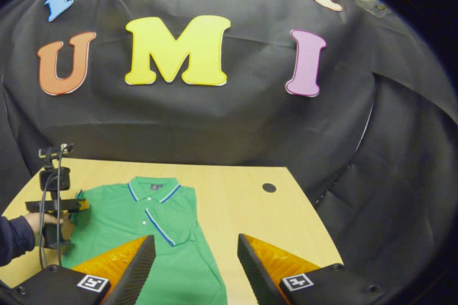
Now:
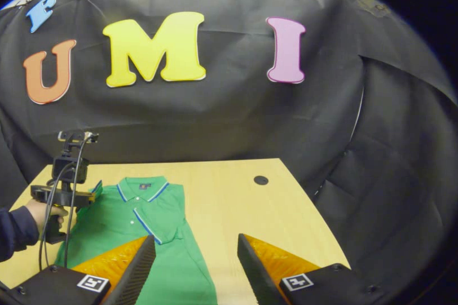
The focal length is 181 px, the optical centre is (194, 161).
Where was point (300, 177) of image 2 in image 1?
[305, 187]
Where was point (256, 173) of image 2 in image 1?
[264, 181]
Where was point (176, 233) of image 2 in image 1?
[189, 235]
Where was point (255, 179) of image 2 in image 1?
[264, 186]
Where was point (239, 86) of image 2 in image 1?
[257, 95]
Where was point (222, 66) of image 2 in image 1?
[243, 74]
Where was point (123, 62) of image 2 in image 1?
[144, 60]
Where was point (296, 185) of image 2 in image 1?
[301, 194]
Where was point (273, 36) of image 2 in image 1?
[295, 49]
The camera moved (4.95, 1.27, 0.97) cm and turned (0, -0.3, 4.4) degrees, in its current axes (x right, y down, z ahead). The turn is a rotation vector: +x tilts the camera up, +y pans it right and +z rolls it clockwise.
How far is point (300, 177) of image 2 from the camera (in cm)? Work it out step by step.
Match in image 1: (305, 187)
Lens distortion: too large to triangulate
Estimated depth ≈ 79.6 cm
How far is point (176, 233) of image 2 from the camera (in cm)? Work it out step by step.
Match in image 1: (189, 235)
Lens distortion: too large to triangulate
Estimated depth ≈ 41.9 cm
